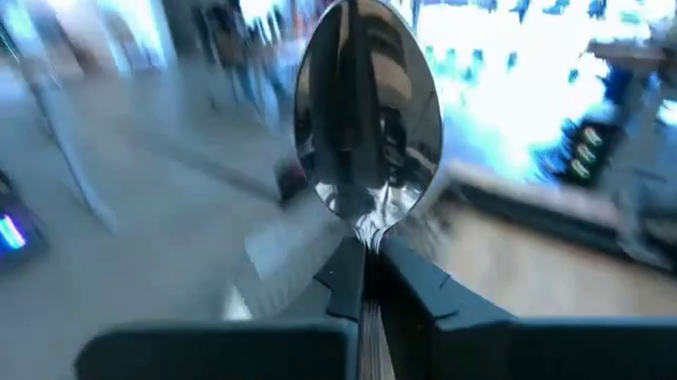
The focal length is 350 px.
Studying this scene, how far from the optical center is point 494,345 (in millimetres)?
40

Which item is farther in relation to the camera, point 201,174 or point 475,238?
point 201,174

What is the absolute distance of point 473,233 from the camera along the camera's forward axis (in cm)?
60.7

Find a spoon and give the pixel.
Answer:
(365, 115)

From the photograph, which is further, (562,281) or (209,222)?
(209,222)

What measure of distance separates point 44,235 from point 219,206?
0.961 meters

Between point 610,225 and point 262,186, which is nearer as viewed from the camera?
point 610,225

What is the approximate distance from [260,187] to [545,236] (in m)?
1.933

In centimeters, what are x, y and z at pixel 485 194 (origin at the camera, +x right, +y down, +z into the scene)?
(28.9, 1.0, 68.0)

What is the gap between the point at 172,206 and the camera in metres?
2.170

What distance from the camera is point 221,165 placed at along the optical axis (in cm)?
258.8

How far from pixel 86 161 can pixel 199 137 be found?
836mm

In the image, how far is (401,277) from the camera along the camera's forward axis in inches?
2.94

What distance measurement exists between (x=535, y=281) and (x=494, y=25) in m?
2.985

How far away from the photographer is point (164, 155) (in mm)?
2728

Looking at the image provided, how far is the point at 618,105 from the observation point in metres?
1.472

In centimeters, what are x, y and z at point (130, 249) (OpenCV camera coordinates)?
(-111.4, 32.0, 185.9)

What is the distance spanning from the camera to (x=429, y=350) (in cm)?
6.0
